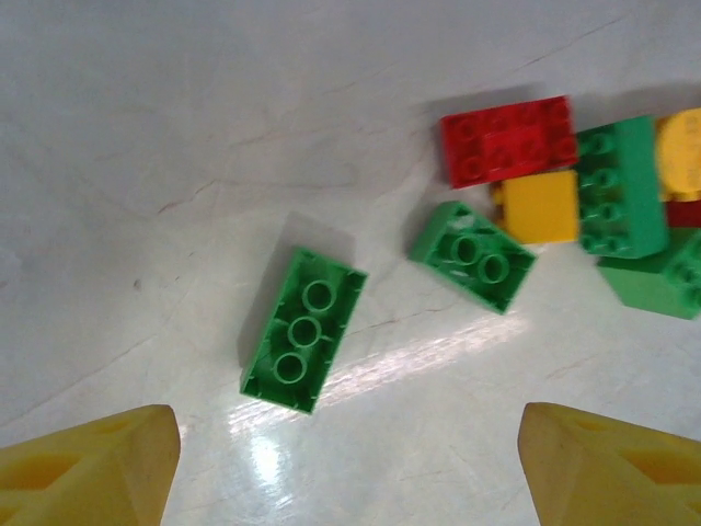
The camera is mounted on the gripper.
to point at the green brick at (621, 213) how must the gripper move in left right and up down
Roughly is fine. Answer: 13cm right, 1cm up
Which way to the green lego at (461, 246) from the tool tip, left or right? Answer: Right
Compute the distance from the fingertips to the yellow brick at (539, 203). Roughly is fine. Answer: 15cm
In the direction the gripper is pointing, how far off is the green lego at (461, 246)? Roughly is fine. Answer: 11cm
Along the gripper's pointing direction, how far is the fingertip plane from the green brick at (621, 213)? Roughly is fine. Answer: 12cm
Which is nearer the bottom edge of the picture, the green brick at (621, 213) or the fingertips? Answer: The fingertips
